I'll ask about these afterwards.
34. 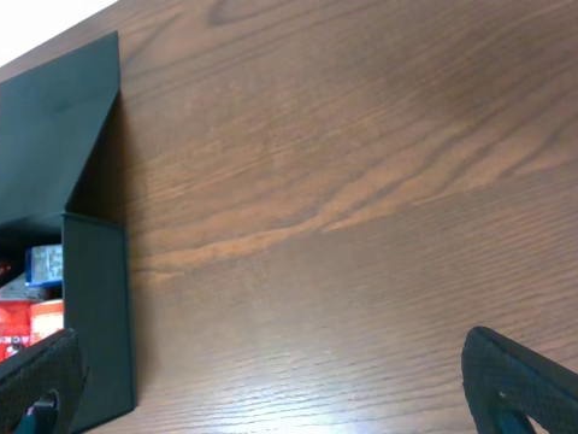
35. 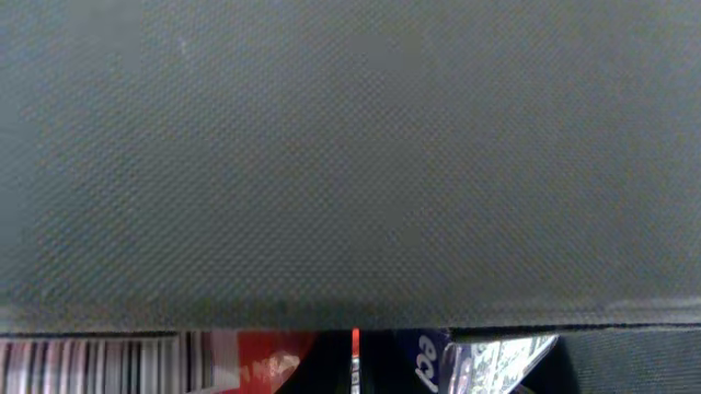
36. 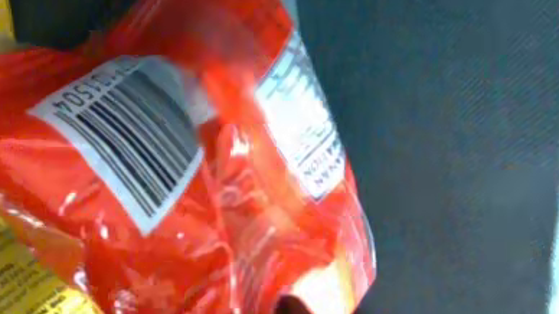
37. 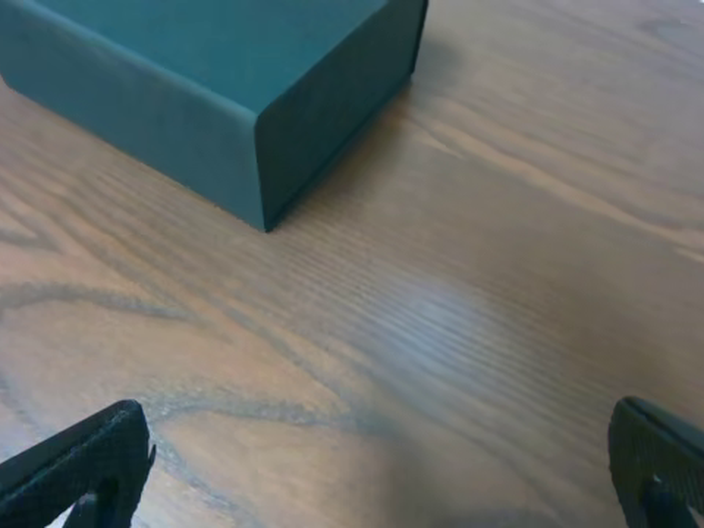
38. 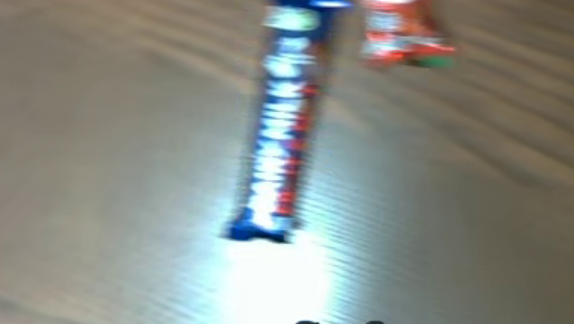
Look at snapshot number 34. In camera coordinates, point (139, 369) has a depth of 366 mm.
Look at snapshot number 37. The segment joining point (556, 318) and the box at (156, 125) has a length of 230 mm.
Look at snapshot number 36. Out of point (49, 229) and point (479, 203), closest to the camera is point (49, 229).
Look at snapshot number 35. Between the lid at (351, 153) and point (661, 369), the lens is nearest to the lid at (351, 153).
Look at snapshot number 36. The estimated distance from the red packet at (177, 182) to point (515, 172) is 72 mm.
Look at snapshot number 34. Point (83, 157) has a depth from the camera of 368 mm.
